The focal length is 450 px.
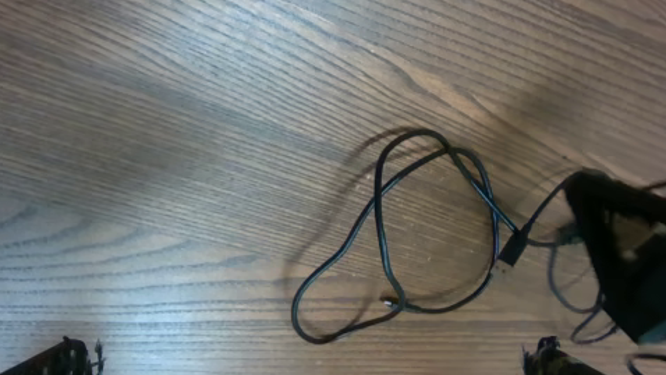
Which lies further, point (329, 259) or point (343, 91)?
point (329, 259)

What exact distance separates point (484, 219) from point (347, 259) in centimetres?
12.7

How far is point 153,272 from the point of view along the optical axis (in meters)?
0.295

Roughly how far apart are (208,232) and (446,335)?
246mm

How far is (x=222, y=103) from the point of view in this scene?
0.280 meters

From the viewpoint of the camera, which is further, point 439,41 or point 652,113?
point 652,113

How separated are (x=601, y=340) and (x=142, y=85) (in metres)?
0.537

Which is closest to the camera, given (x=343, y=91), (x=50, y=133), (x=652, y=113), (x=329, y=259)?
(x=50, y=133)

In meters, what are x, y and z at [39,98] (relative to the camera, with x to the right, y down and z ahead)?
(-0.161, -0.049, 0.243)

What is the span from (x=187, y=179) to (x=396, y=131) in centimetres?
15.0

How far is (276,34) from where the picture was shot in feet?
0.919

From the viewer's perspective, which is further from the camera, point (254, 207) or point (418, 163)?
point (418, 163)

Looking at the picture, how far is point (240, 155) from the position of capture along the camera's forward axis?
29.4 cm

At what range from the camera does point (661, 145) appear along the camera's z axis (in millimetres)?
445

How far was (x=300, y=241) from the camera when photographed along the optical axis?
33.0 cm

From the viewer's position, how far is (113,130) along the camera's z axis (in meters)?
0.261

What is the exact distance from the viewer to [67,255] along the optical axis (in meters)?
0.272

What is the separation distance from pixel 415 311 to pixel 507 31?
235mm

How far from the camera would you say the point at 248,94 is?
0.934 ft

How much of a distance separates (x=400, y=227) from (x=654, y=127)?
10.74 inches

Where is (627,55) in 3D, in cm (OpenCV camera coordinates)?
(24.8, -11.1, 39.3)

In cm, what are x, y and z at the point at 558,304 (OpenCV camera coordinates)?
(22.9, 12.0, 46.3)

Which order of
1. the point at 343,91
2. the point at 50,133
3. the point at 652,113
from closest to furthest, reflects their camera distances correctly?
the point at 50,133, the point at 343,91, the point at 652,113
